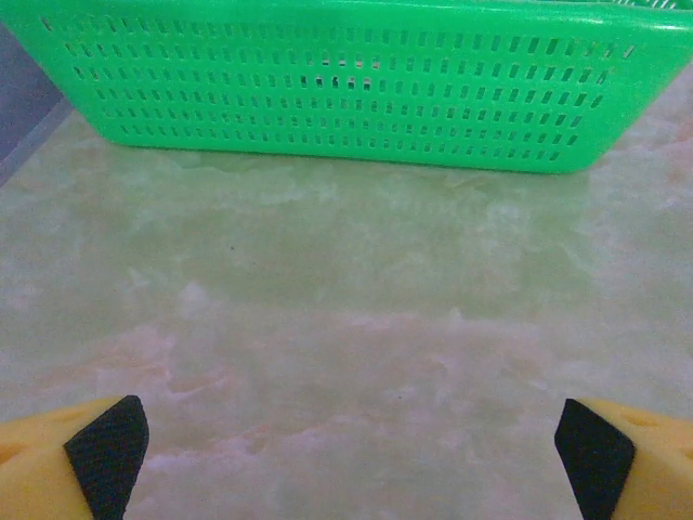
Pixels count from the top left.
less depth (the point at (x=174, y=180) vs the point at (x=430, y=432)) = point at (x=430, y=432)
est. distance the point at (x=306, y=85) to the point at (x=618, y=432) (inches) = 6.8
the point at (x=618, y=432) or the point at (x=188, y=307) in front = point at (x=618, y=432)
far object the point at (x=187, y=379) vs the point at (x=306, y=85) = point at (x=306, y=85)
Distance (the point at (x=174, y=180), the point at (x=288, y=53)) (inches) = 4.1
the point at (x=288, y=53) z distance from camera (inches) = 6.8
